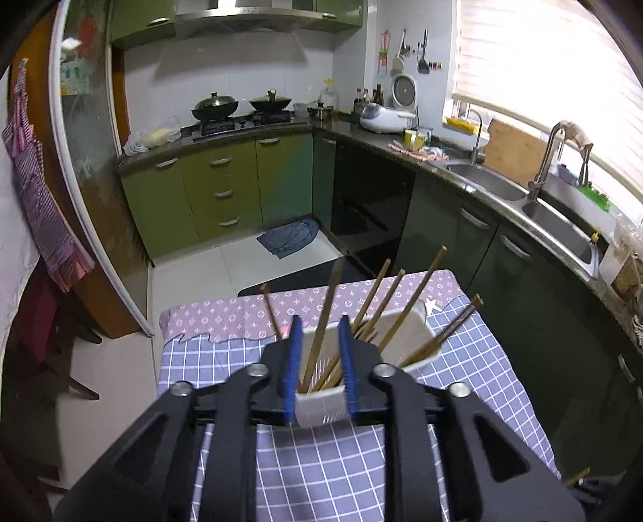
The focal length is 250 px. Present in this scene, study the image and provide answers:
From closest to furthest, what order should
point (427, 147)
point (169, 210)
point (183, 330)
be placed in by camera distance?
point (183, 330), point (427, 147), point (169, 210)

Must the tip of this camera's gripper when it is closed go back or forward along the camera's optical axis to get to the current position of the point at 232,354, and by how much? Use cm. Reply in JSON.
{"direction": "forward", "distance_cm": 22.6}

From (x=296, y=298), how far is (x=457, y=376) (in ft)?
1.04

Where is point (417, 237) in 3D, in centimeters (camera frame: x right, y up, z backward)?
(43.2, 11.1, -102.2)

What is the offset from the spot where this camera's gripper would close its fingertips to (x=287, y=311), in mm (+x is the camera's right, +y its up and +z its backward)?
(-55, -50, -298)

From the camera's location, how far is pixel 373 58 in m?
1.36

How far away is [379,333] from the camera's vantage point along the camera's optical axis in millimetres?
236

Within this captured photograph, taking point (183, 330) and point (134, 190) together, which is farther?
point (134, 190)

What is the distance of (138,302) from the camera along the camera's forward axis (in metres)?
1.09

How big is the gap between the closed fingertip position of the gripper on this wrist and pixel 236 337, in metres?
0.30

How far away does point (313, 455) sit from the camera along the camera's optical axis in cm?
24.5

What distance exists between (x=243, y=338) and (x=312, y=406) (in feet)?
0.73

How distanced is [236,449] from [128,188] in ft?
5.31

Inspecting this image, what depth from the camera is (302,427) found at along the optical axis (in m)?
0.27

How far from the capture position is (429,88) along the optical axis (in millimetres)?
1151

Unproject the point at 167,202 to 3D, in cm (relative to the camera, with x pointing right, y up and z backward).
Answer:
(-95.0, 38.0, -130.5)

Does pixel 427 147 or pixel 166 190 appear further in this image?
pixel 166 190

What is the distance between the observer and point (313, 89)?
1.77 meters

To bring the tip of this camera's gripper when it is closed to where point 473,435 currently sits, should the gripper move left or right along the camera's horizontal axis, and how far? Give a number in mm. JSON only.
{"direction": "right", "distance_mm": 41}

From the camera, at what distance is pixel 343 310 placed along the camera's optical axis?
434 mm

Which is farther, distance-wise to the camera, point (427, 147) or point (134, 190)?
point (134, 190)

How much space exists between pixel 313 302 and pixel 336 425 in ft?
0.73

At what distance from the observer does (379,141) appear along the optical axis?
1.12 metres

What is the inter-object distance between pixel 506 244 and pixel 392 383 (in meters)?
0.80

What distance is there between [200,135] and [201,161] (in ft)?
0.69

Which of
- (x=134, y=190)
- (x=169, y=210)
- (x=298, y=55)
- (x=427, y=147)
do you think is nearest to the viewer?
(x=427, y=147)

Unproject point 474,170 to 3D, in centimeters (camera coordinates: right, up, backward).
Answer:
(73.0, 43.6, -93.5)
